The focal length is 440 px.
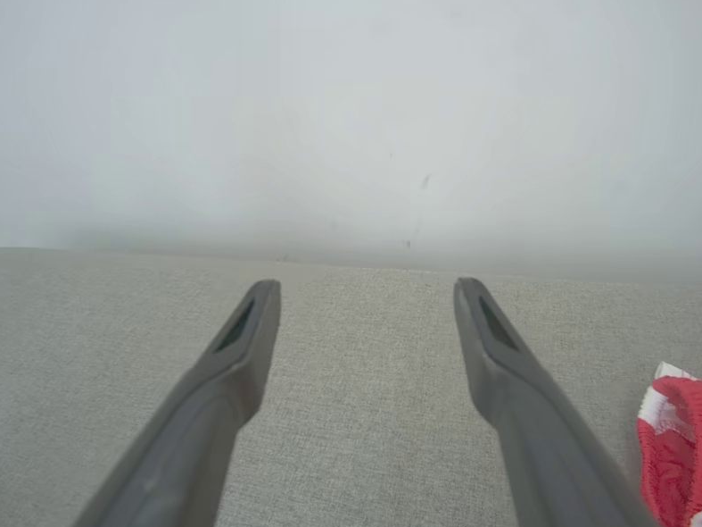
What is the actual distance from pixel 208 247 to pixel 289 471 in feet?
1.337

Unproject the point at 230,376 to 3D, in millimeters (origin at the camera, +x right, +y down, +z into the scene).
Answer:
(-21, 20, 81)

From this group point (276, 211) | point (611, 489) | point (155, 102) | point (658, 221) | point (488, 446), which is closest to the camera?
point (611, 489)

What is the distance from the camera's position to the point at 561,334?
27.7 centimetres

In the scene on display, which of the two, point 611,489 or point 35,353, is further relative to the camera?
point 35,353

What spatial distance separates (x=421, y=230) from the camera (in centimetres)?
46.6

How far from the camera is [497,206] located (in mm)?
416

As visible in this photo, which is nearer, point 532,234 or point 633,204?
point 633,204

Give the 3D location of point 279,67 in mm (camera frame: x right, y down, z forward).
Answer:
(-62, -171, 379)

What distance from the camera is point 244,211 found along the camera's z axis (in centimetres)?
52.5

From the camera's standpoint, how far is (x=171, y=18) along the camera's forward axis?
0.376 metres

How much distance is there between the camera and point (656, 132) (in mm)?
320

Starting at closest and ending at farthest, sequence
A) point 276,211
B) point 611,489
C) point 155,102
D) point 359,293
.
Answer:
point 611,489, point 359,293, point 155,102, point 276,211

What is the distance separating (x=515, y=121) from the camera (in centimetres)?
35.0

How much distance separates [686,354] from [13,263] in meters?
0.594

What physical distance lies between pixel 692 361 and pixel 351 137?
0.315 metres

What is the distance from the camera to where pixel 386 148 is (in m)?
0.407

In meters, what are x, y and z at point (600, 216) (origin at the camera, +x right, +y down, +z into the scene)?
(0.232, -0.043, 0.389)

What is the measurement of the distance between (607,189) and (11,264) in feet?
1.936

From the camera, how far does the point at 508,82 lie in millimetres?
329

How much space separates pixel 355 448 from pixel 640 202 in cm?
32.1

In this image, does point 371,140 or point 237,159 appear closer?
point 371,140

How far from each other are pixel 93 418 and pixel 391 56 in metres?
0.336
